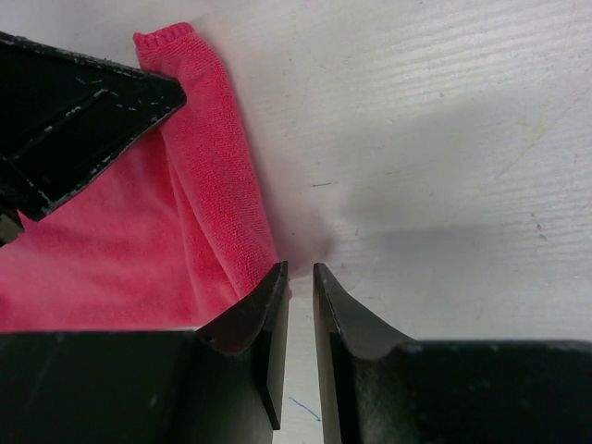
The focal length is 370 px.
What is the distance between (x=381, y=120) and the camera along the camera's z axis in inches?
6.44

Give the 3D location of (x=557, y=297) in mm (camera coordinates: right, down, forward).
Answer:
(112, 31, 158)

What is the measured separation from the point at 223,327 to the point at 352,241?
11.4 centimetres

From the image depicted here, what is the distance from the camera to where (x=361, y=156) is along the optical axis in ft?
0.563

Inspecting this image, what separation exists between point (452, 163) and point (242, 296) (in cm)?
11.6

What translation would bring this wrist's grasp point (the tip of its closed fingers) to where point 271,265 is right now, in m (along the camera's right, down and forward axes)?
(-0.015, 0.001, 0.034)

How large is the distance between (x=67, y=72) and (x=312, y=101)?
10.1cm

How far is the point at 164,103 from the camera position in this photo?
169mm

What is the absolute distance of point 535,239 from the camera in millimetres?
155

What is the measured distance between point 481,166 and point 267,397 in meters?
0.130

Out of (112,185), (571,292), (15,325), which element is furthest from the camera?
(15,325)

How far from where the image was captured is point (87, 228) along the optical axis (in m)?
0.231

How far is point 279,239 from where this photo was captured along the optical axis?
20.1 centimetres

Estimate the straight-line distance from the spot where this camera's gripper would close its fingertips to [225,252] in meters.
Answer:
0.046

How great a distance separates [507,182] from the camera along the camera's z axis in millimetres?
152

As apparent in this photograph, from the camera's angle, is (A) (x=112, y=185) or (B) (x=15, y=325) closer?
(A) (x=112, y=185)

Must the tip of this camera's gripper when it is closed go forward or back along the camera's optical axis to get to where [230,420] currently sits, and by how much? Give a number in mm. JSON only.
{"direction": "back", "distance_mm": 96}

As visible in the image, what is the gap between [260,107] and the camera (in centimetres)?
18.3

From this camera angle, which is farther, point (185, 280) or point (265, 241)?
point (185, 280)

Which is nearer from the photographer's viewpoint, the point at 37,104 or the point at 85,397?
the point at 85,397

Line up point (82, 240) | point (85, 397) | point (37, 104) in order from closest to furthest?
point (85, 397) → point (37, 104) → point (82, 240)

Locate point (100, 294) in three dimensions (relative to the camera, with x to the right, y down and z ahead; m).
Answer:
(-0.138, 0.045, 0.245)

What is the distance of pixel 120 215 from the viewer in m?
0.219

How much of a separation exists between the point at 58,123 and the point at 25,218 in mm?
148

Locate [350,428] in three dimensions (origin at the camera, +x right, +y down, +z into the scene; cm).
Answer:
(0.8, 3.4, 6.1)

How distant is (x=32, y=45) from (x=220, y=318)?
0.123 m

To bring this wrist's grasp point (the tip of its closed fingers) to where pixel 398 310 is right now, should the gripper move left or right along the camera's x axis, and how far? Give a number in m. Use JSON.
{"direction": "right", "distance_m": 0.050}
